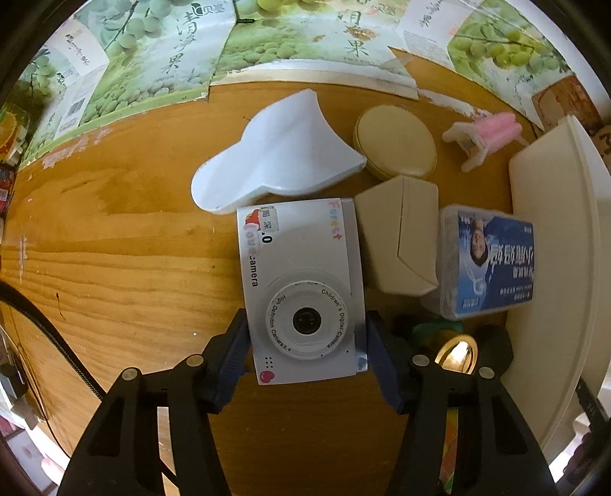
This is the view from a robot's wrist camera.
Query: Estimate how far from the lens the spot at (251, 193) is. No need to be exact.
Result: Approximately 11 cm.
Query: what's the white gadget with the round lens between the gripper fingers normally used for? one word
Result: Photography
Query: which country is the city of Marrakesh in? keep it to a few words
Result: It's in Morocco
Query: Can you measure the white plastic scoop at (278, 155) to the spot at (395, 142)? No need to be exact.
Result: Approximately 7 cm.
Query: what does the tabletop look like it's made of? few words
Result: Varnished wood, by the look
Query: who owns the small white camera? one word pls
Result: Unknown
